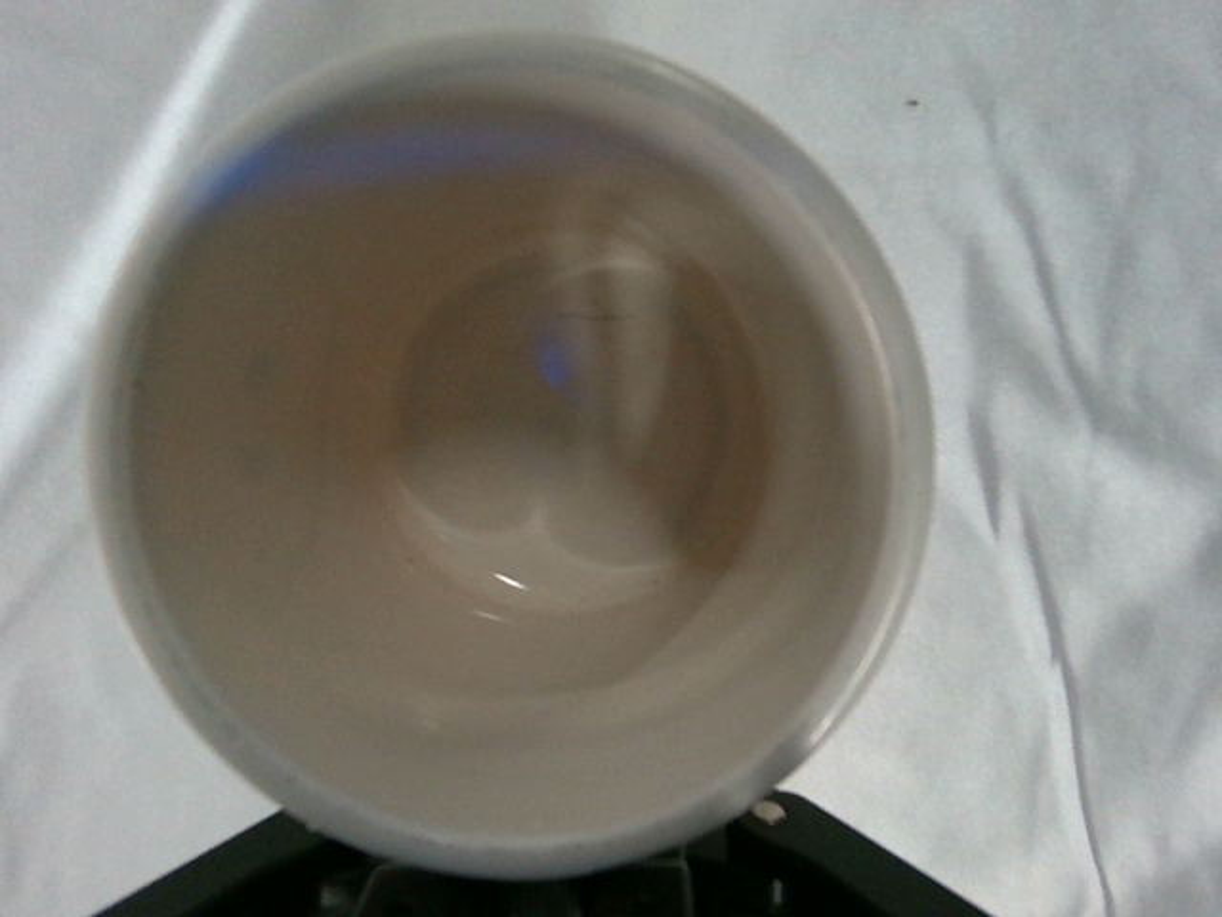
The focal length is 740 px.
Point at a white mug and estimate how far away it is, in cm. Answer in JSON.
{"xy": [516, 430], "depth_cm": 16.2}
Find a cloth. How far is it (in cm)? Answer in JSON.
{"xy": [1024, 151], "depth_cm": 21.8}
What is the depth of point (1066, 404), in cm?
22.4
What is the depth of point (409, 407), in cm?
15.6
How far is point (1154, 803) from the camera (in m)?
0.235
